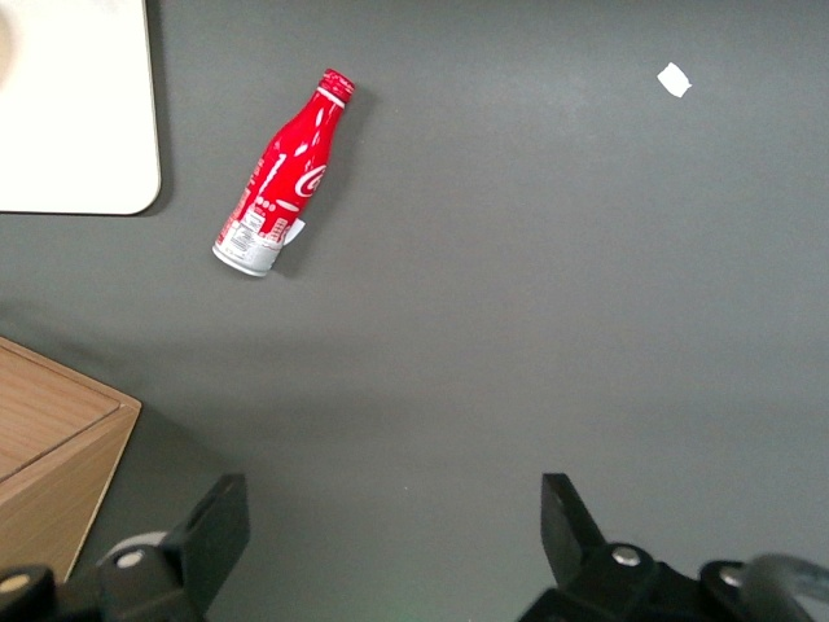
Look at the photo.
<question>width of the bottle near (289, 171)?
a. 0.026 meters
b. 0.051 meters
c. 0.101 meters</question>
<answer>b.</answer>
